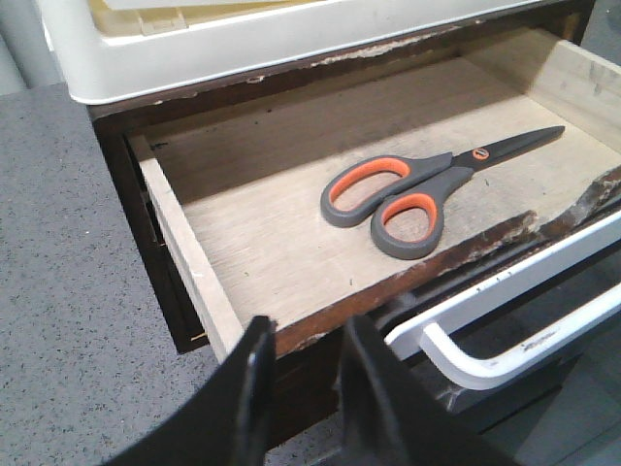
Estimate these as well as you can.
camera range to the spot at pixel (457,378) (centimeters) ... 19.0
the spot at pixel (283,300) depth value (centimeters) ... 25.5
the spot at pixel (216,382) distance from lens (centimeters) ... 8.0
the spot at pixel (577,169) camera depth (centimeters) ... 33.4
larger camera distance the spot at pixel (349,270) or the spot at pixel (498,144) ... spot at pixel (498,144)
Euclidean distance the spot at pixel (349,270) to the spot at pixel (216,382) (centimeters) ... 19.3
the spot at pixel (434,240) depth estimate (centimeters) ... 27.8
